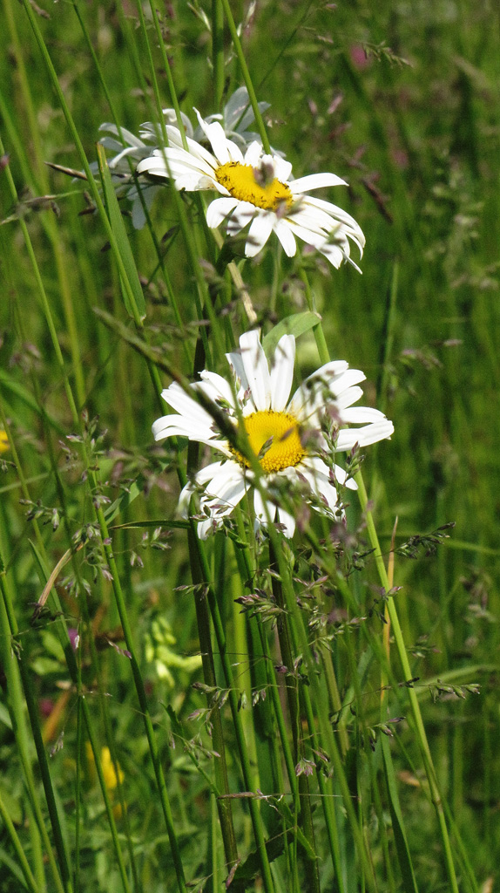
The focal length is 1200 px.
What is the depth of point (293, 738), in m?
0.246
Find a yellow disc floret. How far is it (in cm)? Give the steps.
Pixel: (253, 186)
Edges: (217, 170), (293, 202)
Apparent span = √((293 - 217)² + (202 - 170)²) = 82 px
Actual span ≈ 1.7 cm
Distance from the camera = focal length · actual span / apparent span = 1200 · 1.7 / 82 = 24.9 cm
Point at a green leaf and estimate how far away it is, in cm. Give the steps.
Pixel: (122, 243)
Edges: (97, 145), (138, 320)
Apparent span = √((138 - 97)² + (320 - 145)²) = 180 px
Actual span ≈ 3.7 cm
Distance from the camera = focal length · actual span / apparent span = 1200 · 3.7 / 180 = 24.7 cm
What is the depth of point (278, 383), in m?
0.256
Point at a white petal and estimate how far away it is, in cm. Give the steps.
Pixel: (256, 369)
Edges: (247, 332), (265, 409)
Apparent span = √((265 - 247)² + (409 - 332)²) = 79 px
Actual span ≈ 1.7 cm
Distance from the camera = focal length · actual span / apparent span = 1200 · 1.7 / 79 = 25.8 cm
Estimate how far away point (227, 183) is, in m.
0.254
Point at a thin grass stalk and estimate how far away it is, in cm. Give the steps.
Pixel: (399, 637)
Edges: (306, 276), (457, 892)
Apparent span = √((457 - 306)² + (892 - 276)²) = 634 px
Actual span ≈ 13.3 cm
Distance from the camera = focal length · actual span / apparent span = 1200 · 13.3 / 634 = 25.2 cm
